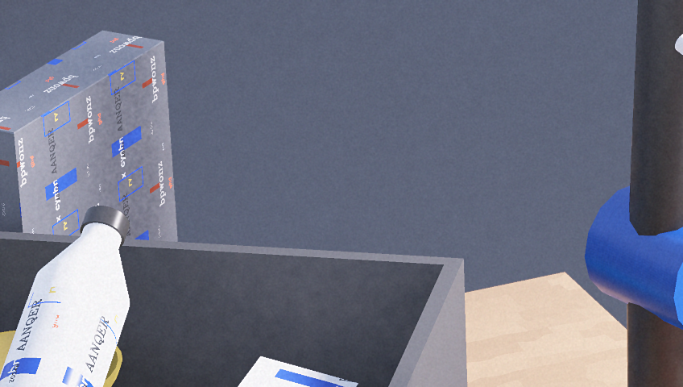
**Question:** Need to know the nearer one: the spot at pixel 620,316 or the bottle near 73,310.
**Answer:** bottle near 73,310

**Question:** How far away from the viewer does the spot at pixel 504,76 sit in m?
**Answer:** 4.67

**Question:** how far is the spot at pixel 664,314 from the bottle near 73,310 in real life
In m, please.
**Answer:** 0.45

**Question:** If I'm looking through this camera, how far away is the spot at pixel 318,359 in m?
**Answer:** 2.17

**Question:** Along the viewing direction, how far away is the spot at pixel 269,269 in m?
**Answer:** 2.15

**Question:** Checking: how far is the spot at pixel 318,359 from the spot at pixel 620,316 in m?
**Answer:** 1.80

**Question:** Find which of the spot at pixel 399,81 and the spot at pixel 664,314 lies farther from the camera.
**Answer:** spot at pixel 399,81

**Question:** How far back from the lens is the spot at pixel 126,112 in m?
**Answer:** 2.32

